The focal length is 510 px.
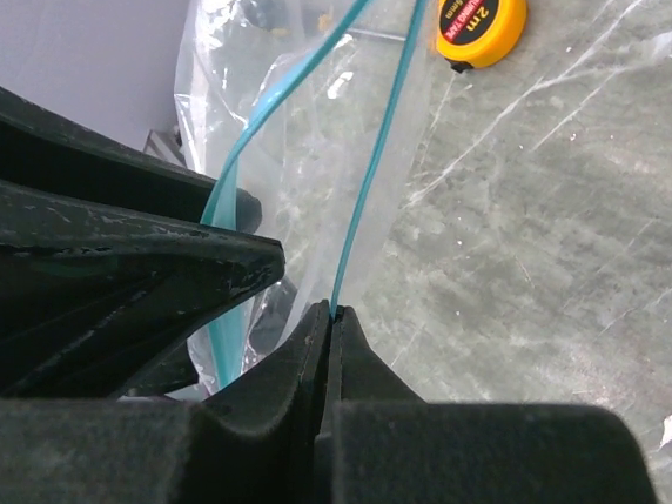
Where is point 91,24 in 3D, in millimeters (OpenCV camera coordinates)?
(-242, -225, 507)

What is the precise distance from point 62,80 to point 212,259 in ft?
1.65

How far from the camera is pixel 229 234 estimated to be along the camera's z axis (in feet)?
0.43

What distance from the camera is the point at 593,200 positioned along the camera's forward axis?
0.27 m

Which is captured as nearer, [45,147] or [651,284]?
[45,147]

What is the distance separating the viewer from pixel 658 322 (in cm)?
24.1

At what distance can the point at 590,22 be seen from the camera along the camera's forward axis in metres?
0.27

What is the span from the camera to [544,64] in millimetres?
286

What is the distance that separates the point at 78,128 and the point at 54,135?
0.01 m

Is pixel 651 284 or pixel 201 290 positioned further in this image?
pixel 651 284

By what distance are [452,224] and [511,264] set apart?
0.05 meters

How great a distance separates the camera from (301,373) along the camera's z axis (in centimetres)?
9.2

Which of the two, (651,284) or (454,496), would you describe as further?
(651,284)

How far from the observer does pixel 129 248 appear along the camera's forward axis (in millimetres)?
106

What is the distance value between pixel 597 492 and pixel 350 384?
0.193 ft

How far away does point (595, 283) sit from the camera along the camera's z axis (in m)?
0.26

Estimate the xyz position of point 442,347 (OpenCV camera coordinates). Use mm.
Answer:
(69, 61, 326)

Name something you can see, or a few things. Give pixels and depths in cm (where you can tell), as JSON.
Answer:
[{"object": "zip-top bag", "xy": [297, 160]}, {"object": "zipper", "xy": [378, 147]}, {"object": "yellow tape measure", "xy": [481, 19], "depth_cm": 29.3}]
